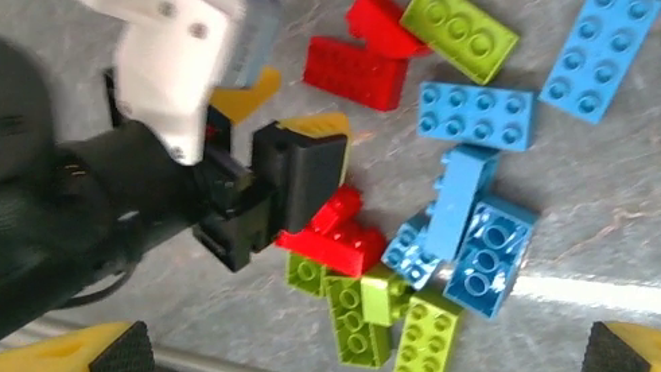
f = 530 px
Seen from the wrist camera, if a straight sideways move brings the gripper against the eight-stud blue brick at [501, 225], which side of the eight-stud blue brick at [501, 225], right or left, stays untouched? right
If a sheet slid horizontally across the camera's lens and covered the eight-stud blue brick at [501, 225] before the light blue lego at [618, 15], which side did it come in from, right or left? left
If x-coordinates increased from the right edge toward the left edge, would the lime green lego at [364, 343] have a lower x-coordinate than the light blue lego at [618, 15]? no
Which direction in the picture, left or right, would the lime-green plastic brick at [442, 16] travel if it were pushed directly toward the gripper? left
